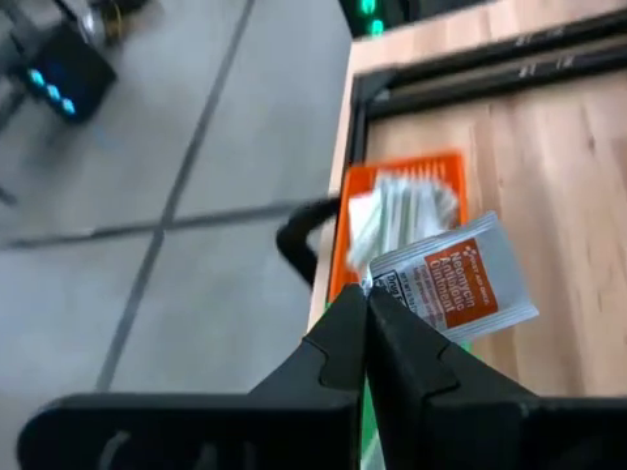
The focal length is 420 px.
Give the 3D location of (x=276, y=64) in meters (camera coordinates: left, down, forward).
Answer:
(0.204, -0.942, 2.354)

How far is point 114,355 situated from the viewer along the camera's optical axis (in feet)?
5.566

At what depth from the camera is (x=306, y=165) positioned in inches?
71.32

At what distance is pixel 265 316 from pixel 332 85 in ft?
3.847

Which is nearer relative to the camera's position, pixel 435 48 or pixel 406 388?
pixel 406 388

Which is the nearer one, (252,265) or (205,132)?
(252,265)

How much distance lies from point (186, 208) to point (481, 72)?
1719mm

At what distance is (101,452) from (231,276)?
5.412 feet

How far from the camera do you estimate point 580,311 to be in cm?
31.3

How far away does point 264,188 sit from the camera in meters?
1.844

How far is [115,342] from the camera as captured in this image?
5.671ft

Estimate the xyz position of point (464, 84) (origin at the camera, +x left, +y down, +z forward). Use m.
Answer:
(-0.173, -0.172, 0.476)

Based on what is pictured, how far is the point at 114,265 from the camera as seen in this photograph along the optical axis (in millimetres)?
2004

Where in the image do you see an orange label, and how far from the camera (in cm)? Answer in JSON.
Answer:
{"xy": [461, 282], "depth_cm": 10.7}

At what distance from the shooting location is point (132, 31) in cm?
355.5

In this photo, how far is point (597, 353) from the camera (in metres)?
0.294

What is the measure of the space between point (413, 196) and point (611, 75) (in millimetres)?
258

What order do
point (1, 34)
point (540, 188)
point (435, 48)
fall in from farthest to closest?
point (1, 34) → point (435, 48) → point (540, 188)
